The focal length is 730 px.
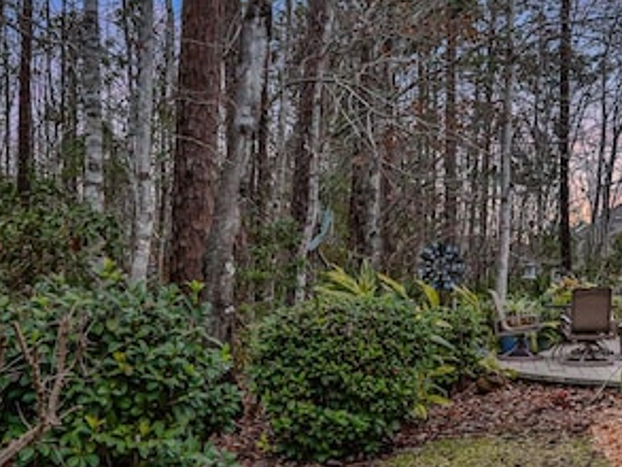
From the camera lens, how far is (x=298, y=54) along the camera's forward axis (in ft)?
31.3

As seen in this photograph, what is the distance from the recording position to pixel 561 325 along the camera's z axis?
31.2 feet

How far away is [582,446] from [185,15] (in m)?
5.11

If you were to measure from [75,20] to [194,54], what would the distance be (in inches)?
116

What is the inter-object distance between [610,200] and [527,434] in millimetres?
15569

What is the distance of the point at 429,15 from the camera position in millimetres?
8764

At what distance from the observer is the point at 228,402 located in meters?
3.86

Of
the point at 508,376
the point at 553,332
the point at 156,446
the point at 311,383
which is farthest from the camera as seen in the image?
the point at 553,332

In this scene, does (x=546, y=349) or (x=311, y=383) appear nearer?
(x=311, y=383)

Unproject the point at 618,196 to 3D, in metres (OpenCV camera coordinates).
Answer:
(8.68, -1.06, 19.60)

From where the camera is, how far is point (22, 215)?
288 inches

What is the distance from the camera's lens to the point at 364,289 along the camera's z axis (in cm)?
675

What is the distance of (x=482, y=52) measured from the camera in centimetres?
1216

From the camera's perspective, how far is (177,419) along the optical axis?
3657mm

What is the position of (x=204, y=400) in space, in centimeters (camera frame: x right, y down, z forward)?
(-53, 86, 377)

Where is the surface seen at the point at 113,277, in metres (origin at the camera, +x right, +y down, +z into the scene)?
(-1.00, 0.24, 3.93)

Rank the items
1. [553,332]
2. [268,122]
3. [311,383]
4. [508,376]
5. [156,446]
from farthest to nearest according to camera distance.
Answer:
[268,122]
[553,332]
[508,376]
[311,383]
[156,446]

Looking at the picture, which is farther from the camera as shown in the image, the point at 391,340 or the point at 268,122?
the point at 268,122

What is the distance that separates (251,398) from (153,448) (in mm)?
3424

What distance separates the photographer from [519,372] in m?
7.95

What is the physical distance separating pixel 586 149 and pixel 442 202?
4992mm

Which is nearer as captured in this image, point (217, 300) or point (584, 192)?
point (217, 300)

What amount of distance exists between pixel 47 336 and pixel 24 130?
8547 millimetres
